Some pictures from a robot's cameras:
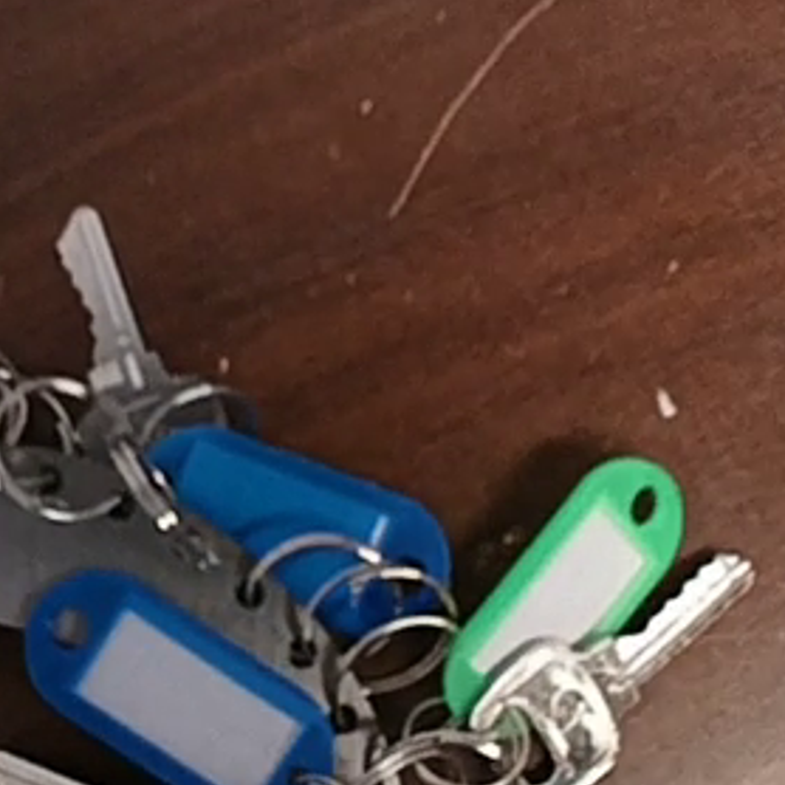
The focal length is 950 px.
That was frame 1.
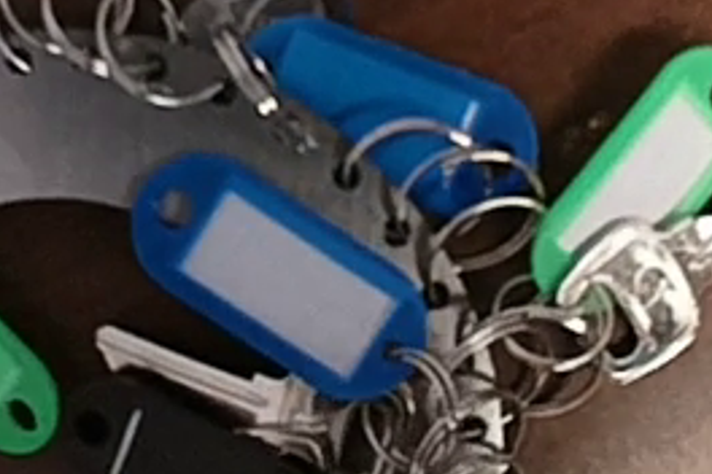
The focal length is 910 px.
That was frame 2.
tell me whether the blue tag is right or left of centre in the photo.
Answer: left
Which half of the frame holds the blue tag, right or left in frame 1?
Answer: left
